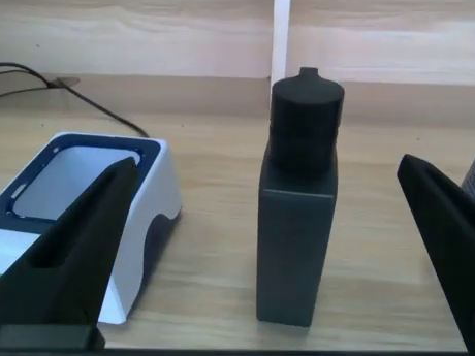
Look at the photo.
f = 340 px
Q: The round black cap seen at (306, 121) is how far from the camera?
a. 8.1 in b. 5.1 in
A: b
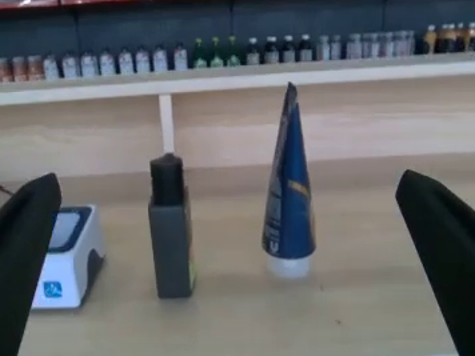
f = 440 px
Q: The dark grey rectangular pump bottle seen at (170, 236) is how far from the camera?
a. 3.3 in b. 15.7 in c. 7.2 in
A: b
